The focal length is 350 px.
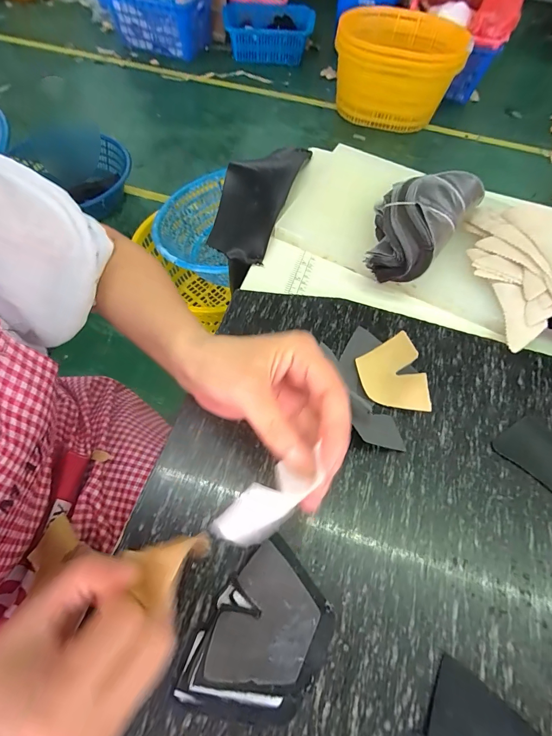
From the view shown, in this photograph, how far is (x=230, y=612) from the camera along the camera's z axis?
0.232 metres

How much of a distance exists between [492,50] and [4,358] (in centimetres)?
269.7

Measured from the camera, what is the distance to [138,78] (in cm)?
204.4

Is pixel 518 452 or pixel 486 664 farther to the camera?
pixel 518 452

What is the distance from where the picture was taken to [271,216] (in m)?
0.420

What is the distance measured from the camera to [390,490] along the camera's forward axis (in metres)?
0.285

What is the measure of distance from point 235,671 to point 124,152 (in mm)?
1868

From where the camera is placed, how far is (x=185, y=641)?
0.231 m

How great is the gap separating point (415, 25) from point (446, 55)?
0.416 meters

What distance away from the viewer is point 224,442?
0.297 meters

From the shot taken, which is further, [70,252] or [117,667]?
[70,252]

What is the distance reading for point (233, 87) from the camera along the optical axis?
205.1cm

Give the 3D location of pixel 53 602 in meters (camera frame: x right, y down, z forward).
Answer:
(-0.113, 0.120, 0.177)

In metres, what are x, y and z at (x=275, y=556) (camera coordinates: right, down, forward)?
(0.000, 0.134, 0.245)

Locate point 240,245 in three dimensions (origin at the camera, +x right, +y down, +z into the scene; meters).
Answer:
(-0.042, -0.146, 0.410)

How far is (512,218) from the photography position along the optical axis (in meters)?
0.403

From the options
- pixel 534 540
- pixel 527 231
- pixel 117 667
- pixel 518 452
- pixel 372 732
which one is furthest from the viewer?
pixel 527 231

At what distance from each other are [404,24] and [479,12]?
0.393 m

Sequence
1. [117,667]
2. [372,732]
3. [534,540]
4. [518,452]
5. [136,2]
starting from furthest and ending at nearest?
[136,2], [518,452], [534,540], [372,732], [117,667]

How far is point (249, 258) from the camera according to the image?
1.339 ft

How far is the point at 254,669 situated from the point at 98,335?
120.8cm

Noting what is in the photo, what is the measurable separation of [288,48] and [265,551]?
110.09 inches

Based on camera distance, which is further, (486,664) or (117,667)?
(486,664)
